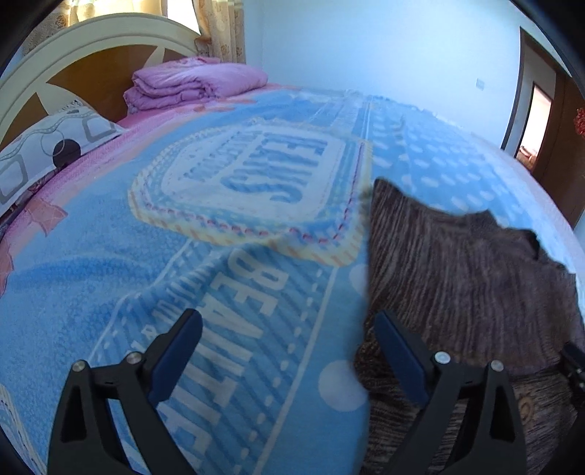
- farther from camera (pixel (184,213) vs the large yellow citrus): No large yellow citrus visible.
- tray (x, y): Tray not found.
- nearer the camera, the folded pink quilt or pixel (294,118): Pixel (294,118).
